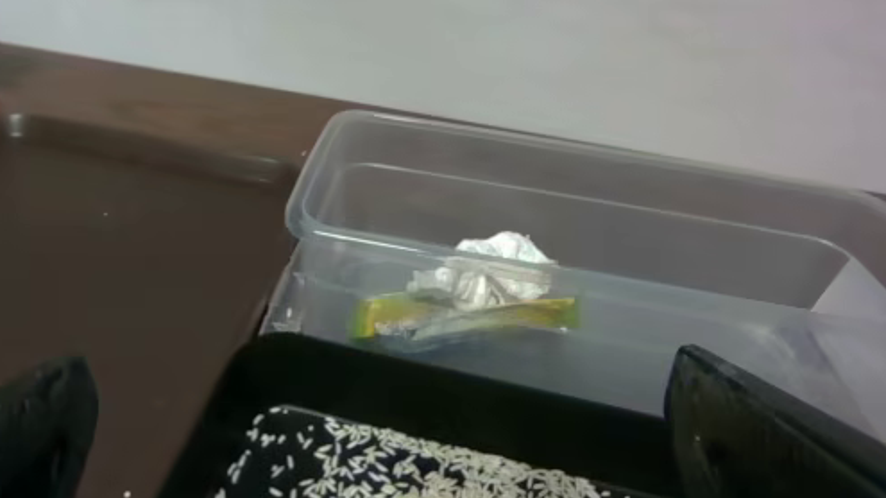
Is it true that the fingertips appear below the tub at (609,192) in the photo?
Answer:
Yes.
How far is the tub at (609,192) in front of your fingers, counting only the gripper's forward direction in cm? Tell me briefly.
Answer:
About 24.0cm, forward only.
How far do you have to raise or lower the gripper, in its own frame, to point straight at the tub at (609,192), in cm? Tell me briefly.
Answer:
You'd move 7.3cm down.
